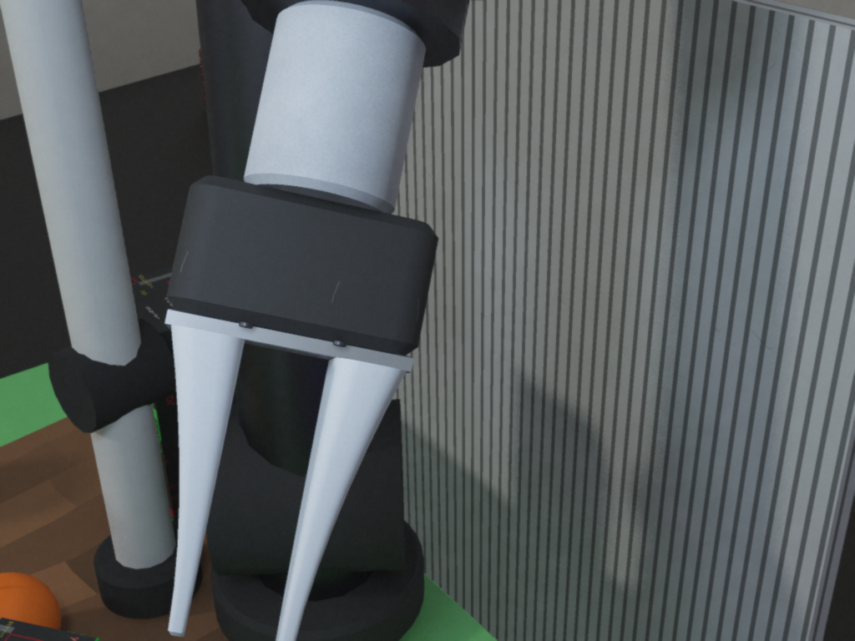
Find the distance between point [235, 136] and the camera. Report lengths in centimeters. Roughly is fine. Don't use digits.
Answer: Sixty centimetres.
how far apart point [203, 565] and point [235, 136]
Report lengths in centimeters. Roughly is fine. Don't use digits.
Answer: Thirty-four centimetres.
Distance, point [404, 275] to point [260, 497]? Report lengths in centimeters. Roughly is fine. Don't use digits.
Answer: Thirty centimetres.
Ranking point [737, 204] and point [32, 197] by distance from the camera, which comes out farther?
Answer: Point [32, 197].
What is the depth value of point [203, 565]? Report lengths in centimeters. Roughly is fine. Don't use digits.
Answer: Eighty centimetres.
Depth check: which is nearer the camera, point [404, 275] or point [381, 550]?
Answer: Point [404, 275].
